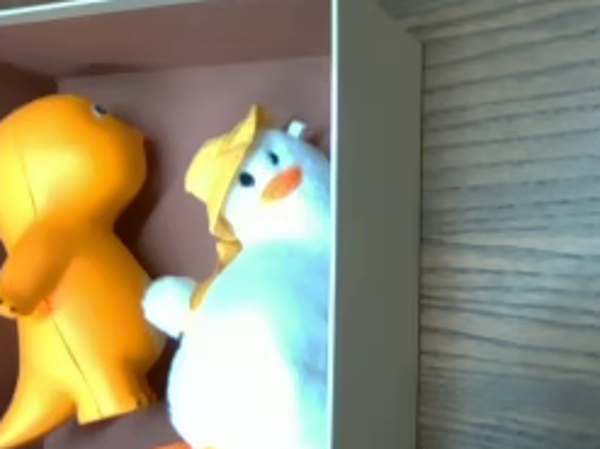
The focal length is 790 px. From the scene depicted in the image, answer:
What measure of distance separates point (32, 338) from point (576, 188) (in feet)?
0.711

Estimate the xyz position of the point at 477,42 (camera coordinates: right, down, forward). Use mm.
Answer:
(71, -72, 309)

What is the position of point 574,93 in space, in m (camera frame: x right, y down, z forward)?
(0.104, -0.050, 0.292)

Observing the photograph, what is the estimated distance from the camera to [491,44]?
0.306m

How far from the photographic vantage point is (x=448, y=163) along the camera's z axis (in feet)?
1.022

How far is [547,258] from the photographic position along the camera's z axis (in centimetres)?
29.3

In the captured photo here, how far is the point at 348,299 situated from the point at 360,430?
0.145ft

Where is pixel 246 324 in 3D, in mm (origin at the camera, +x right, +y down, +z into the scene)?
(-17, 33, 266)

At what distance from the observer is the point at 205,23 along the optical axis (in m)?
0.293

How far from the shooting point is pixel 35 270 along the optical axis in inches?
11.82

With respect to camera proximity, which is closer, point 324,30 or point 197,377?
point 197,377

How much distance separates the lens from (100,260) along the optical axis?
1.051 feet

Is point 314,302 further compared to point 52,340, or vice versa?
point 52,340

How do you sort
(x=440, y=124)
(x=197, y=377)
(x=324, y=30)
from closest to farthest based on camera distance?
(x=197, y=377)
(x=324, y=30)
(x=440, y=124)

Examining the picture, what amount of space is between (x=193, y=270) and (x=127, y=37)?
0.345 ft

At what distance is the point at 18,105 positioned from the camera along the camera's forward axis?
0.367 metres

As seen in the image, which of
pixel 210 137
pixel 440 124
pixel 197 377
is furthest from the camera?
pixel 210 137

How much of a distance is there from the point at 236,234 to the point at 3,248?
0.401 feet

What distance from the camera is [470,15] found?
12.25 inches

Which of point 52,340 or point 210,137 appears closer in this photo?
point 52,340

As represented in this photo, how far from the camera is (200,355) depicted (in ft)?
0.881

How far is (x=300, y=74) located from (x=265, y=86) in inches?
0.67

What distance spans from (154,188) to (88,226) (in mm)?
51
